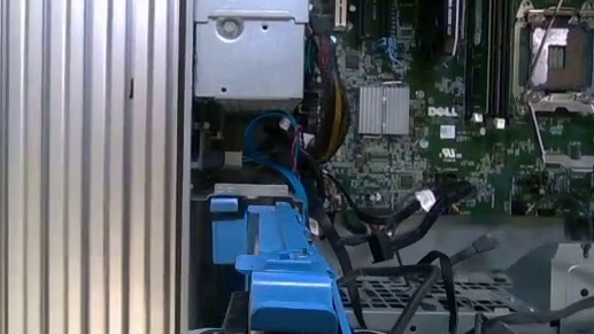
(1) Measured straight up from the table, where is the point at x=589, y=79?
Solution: 3.1 centimetres
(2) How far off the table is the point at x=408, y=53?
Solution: 2.9 centimetres
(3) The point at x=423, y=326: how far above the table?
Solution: 10.7 centimetres
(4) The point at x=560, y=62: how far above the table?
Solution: 2.8 centimetres
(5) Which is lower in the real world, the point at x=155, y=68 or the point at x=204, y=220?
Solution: the point at x=155, y=68
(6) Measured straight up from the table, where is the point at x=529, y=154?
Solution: 2.8 centimetres
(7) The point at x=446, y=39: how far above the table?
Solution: 9.9 centimetres
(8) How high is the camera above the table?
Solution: 43.4 centimetres
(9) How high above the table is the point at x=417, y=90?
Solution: 2.9 centimetres
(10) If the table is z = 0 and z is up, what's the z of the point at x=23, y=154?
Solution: 0.0 centimetres
